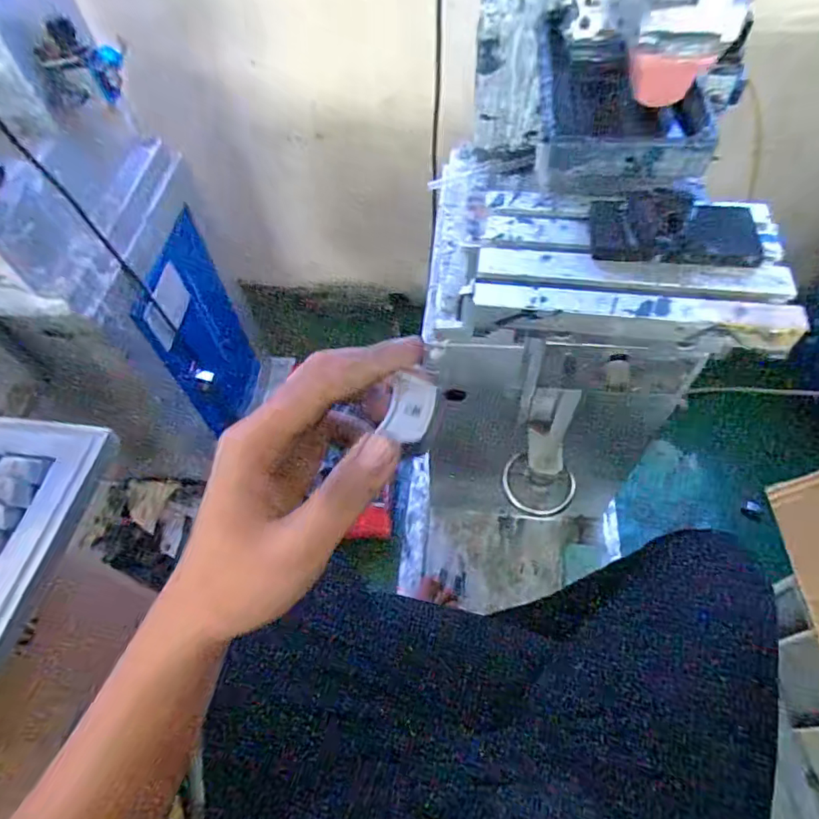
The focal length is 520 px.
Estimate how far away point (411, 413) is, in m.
0.212
